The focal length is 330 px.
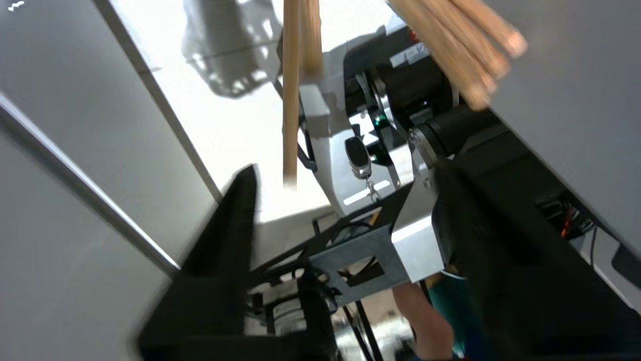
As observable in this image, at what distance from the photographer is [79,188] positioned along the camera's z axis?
39.1cm

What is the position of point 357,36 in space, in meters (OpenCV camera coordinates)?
(0.059, -0.231, 0.499)

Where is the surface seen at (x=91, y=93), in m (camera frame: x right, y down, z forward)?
(-0.330, -0.136, 0.470)

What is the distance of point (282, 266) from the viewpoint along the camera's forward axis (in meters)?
0.430

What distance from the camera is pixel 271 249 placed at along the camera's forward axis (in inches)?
53.76

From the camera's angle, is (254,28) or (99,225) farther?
(254,28)

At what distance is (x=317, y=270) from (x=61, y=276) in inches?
11.07

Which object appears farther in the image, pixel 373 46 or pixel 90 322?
pixel 373 46

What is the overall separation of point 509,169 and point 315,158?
42.9cm

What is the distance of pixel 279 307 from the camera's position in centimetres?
41.4

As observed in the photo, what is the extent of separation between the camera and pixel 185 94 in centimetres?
78.6

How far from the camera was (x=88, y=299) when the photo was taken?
1.204ft

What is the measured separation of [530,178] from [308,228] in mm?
1017

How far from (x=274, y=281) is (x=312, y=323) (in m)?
0.073

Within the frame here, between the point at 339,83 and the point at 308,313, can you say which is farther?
the point at 339,83

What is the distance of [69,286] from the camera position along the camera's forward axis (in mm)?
349

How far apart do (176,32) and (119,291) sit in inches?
20.92

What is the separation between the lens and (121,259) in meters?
0.436

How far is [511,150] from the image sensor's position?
365 millimetres

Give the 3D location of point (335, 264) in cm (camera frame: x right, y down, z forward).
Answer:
(2.2, 9.9, 41.6)

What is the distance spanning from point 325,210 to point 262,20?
729 mm
